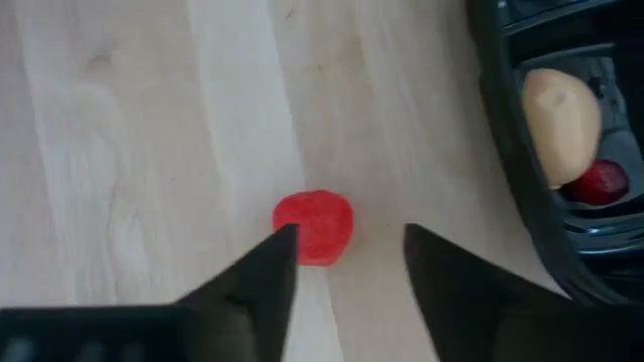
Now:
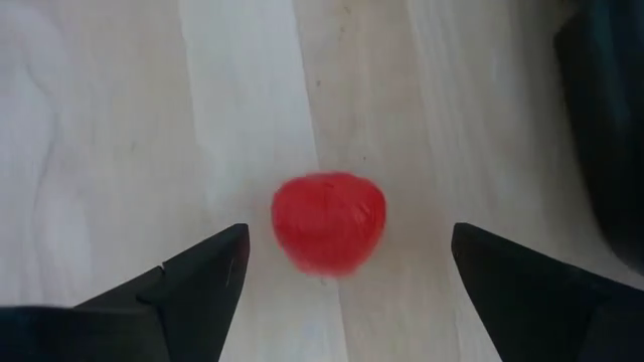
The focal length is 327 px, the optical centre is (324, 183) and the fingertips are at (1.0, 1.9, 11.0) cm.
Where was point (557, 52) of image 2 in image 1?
[480, 89]
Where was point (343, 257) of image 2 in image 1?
[326, 253]
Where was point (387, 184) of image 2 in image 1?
[357, 191]
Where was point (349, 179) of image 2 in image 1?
[325, 195]
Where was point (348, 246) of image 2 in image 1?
[326, 243]
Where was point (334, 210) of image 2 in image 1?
[316, 219]
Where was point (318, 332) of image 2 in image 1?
[313, 305]
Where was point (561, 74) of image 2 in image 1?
[484, 105]
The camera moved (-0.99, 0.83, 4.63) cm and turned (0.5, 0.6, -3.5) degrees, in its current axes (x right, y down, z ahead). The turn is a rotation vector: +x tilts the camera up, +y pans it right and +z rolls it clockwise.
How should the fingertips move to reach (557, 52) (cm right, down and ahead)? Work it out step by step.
In image 1: (480, 89)
Lens distortion: small
With the camera's turn undone = (480, 89) rotated by (-0.5, -0.6, 3.5) degrees = (481, 102)
Shift in x = 481 - 557 = -76 px
Pixels from centre = 481 - 324 = 157 px
Depth = (focal length * move right - pixels from centre * move ahead) / shift = (327 * (-0.99) - 157 * 4.63) / (-76) = (-323.73 - 726.91) / (-76) = -1050.64 / (-76) = 13.8 cm
Right of the camera ~ 10.0 cm
Down from the camera ~ -5.6 cm
Offset = (right, down, depth) - fingertips = (10.0, -5.6, 13.8) - (1.0, 1.9, 11.0) = (9.0, -7.5, 2.8) cm
If I closed now, would that point be between the fingertips? no
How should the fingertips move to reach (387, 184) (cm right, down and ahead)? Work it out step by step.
In image 1: (357, 191)
Lens distortion: small
With the camera's turn undone = (357, 191) rotated by (-0.5, -0.6, 3.5) degrees = (353, 196)
Shift in x = 353 - 387 = -34 px
Pixels from centre = 353 - 324 = 29 px
Depth = (focal length * move right - pixels from centre * move ahead) / shift = (327 * (-0.99) - 29 * 4.63) / (-34) = (-323.73 - 134.27) / (-34) = -458 / (-34) = 13.5 cm
Right of the camera = (x - centre x) * depth / focal length = (387 - 324) * 13.5 / 327 = 2.6 cm
Down from the camera = (y - centre y) * depth / focal length = (184 - 183) * 13.5 / 327 = 0.0 cm
Offset = (right, down, depth) - fingertips = (2.6, 0.0, 13.5) - (1.0, 1.9, 11.0) = (1.6, -1.9, 2.5) cm
If I closed now, would that point be between the fingertips? no
